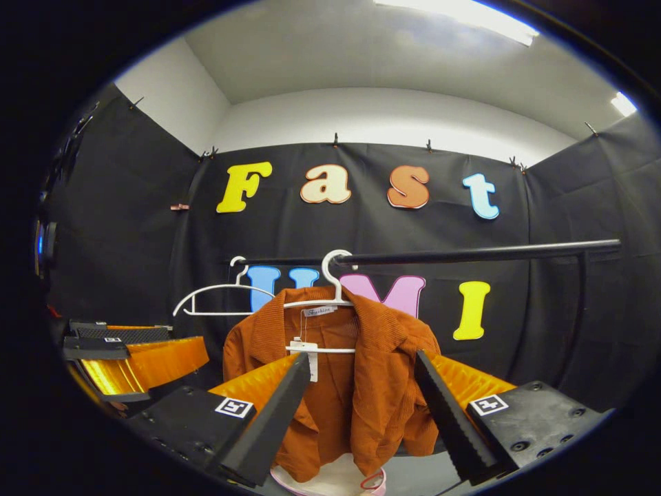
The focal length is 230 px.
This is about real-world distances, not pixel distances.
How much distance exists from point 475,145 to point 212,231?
195.2 centimetres

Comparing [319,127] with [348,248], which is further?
[319,127]

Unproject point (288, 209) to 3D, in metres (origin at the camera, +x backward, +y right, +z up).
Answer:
(-0.951, -0.191, 0.195)

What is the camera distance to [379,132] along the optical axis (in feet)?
4.581

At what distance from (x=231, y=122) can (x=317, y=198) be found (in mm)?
1588

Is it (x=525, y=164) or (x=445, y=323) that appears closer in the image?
(x=445, y=323)

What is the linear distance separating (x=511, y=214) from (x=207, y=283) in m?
1.550

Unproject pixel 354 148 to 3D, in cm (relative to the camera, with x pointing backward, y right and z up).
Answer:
(-103.1, 10.8, 58.7)

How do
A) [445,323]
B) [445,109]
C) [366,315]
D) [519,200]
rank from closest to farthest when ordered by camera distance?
[366,315]
[445,323]
[519,200]
[445,109]

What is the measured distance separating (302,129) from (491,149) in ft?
5.132

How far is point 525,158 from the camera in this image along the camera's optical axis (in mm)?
1246

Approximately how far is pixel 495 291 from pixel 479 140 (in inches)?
58.32

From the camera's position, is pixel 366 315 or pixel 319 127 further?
pixel 319 127

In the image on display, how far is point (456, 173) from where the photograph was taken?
0.934m

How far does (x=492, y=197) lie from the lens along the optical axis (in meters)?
0.871

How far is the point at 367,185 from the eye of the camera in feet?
3.171

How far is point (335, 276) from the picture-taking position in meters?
0.863

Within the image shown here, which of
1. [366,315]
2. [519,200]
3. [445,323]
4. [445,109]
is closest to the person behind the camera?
[366,315]

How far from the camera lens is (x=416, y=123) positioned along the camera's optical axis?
1404 mm

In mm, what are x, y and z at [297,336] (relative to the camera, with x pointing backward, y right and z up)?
(-349, -62, -172)

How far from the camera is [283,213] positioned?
3.102ft

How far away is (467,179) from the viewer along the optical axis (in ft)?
2.993

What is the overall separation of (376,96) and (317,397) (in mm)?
2340
